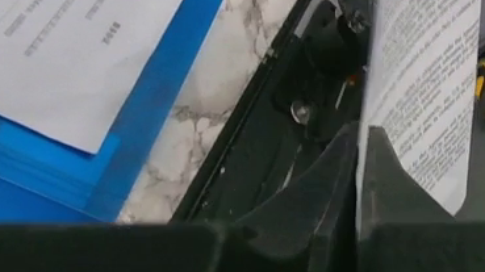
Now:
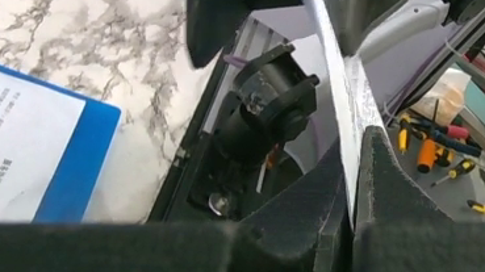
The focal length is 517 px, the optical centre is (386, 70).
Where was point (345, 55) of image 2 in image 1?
moved
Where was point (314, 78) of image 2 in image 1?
hidden
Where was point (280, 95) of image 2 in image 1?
hidden
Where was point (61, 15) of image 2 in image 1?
out of view
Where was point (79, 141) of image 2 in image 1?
[182, 18]
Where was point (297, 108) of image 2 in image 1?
hidden
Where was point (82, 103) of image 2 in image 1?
out of view
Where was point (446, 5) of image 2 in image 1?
out of view
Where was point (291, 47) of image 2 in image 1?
out of view
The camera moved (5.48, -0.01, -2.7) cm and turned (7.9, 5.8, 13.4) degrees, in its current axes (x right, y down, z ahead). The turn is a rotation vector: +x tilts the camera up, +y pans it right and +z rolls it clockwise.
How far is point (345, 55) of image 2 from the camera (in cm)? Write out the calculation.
In image 1: it moved, so can't triangulate
Estimated depth ~ 20.5 cm
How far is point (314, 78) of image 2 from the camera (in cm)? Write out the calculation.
In image 1: hidden, so can't triangulate
Estimated depth ~ 55.1 cm
